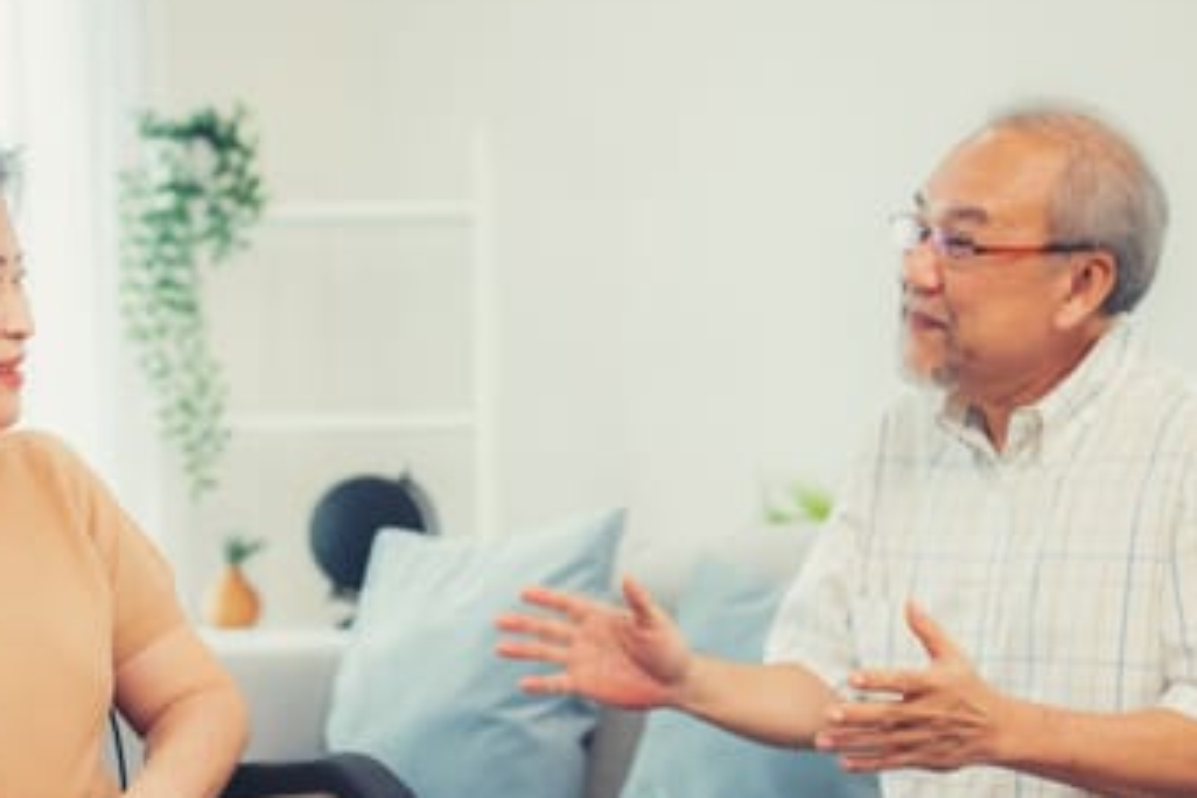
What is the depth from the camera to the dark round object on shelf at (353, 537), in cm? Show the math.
Edges: (316, 567), (416, 481)
Actual size parallel to the image plane ≈ 23.2 cm
Size in pixels = √((416 − 316)² + (567 − 481)²) = 132 px
Focal length ≈ 2400 px
Distance from the camera = focal length × actual size / size in pixels = 2400 × 23.2 / 132 = 421.8 cm
